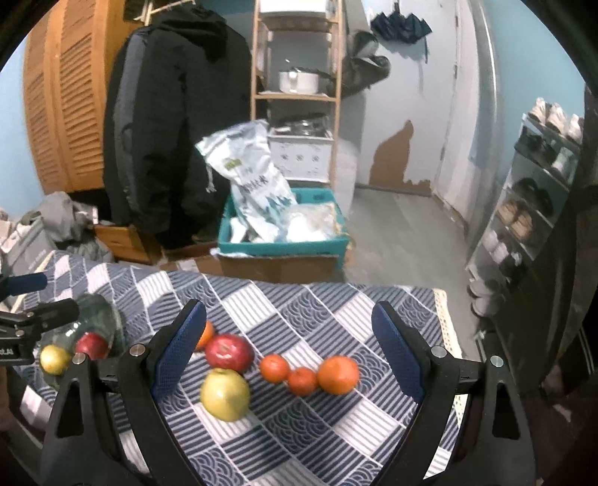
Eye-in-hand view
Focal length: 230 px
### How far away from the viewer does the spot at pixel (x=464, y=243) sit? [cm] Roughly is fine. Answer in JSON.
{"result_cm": 117}

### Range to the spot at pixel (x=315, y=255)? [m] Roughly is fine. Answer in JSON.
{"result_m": 0.61}

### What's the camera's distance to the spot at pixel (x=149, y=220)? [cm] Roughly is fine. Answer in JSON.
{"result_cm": 63}

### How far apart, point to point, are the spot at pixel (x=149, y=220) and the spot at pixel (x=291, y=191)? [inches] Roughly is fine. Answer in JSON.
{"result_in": 19}

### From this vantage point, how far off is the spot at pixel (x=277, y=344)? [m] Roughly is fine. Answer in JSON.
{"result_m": 0.36}

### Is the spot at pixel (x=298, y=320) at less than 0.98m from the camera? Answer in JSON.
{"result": true}

